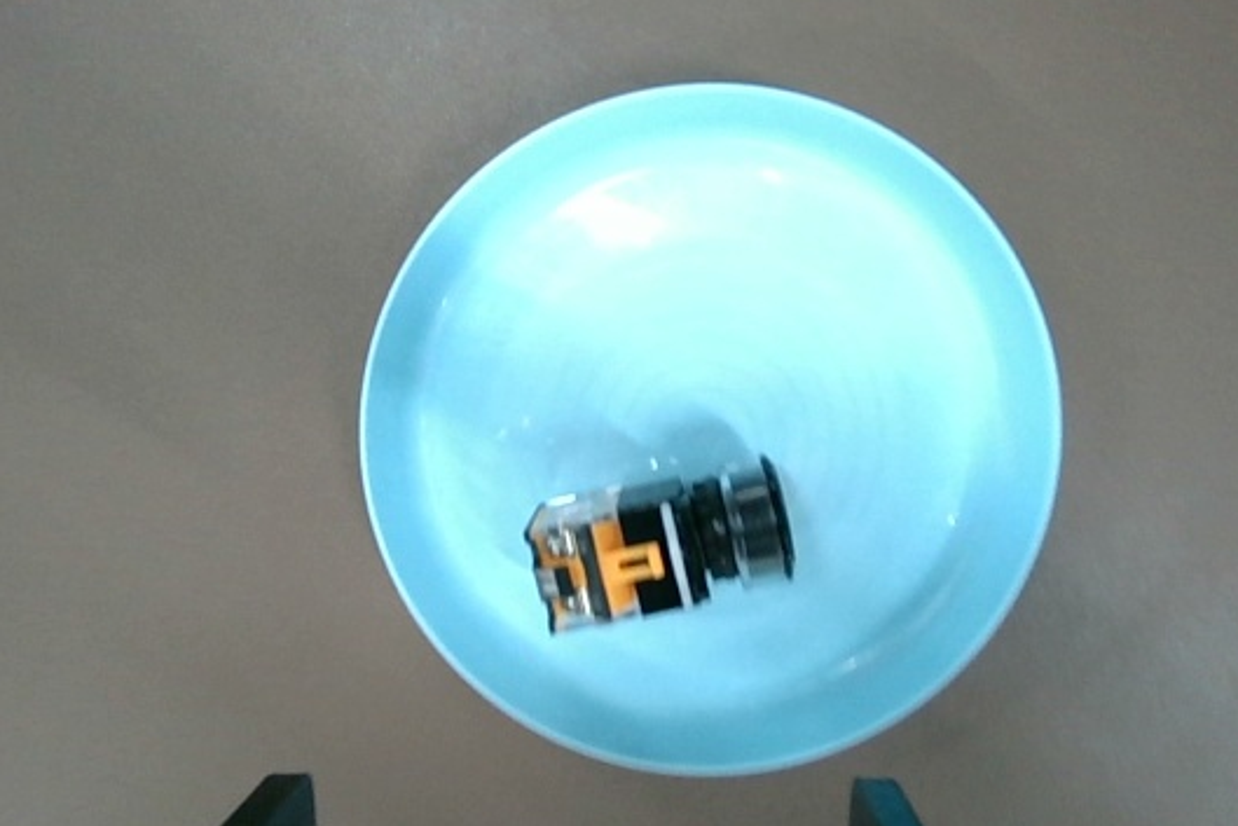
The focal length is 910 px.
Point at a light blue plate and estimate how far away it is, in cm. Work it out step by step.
Position in the image: (696, 277)
Endpoints: (361, 429), (1058, 429)
Size in the image = 1058 - 361 = 697 px
Physical size ~ 18.5 cm
Distance = focal length * physical size / size in the image = 910 * 18.5 / 697 = 24.2 cm
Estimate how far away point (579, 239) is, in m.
0.244
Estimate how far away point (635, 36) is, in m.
0.240
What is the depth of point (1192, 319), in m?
0.249
